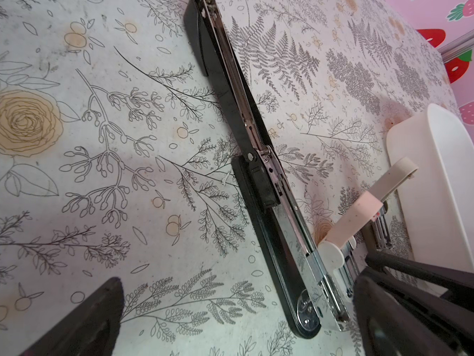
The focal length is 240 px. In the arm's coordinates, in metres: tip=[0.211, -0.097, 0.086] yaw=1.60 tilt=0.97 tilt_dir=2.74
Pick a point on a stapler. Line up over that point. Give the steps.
Stapler: pixel (315, 271)
Spot straight below the gripper: (175, 277)
Error right in the image ~ 0.097 m
Error up in the image ~ 0.001 m
Image right, in the arm's axes = (cos(yaw), sin(yaw)) = (cos(1.60), sin(1.60)) = (-0.029, 1.000)
Image up, in the arm's axes = (-sin(yaw), cos(yaw)) = (-1.000, -0.029)
Move = error right * image right + error up * image up = 0.097 * (-0.029, 1.000) + 0.001 * (-1.000, -0.029) = (-0.004, 0.097) m
Target = tip + move = (0.211, -0.097) + (-0.004, 0.097) = (0.207, 0.000) m
Length of the move = sqrt((-0.004)**2 + 0.097**2) = 0.097 m
Lined up before moving (within 0.02 m)? 0.097 >= 0.02, so no
